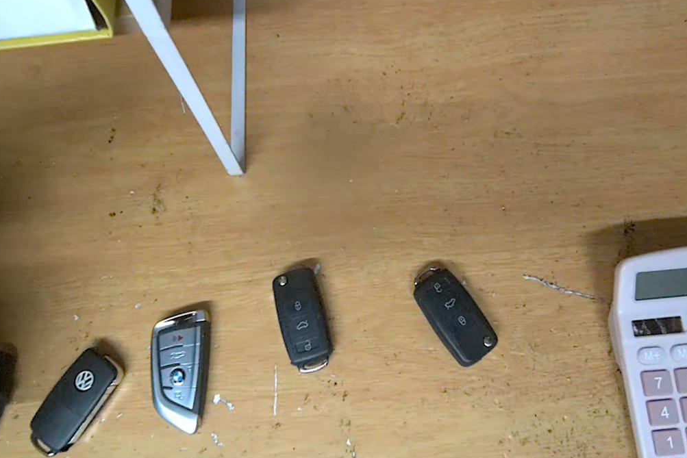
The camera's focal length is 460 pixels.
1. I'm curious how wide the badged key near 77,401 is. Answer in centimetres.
3.5 cm
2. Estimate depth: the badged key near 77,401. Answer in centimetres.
31.6 cm
